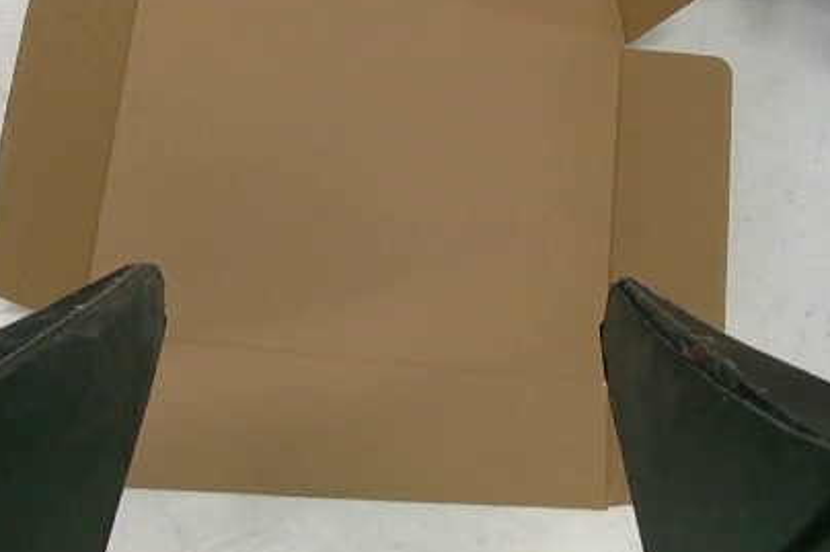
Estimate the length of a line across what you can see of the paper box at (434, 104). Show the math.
Physical size ≈ 33.2 cm
Endpoints: (24, 43), (727, 149)
Size in pixels = sqrt((727 - 24)^2 + (149 - 43)^2) = 711 px
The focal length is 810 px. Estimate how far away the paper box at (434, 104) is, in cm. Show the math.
Depth = focal length * physical size / size in pixels = 810 * 33.2 / 711 = 37.8 cm
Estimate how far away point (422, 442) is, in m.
0.370
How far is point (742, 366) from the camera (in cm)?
9.8
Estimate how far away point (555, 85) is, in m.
0.438
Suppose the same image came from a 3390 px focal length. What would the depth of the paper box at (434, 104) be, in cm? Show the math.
Depth = focal length * physical size / size in pixels = 3390 * 33.2 / 711 = 158.3 cm
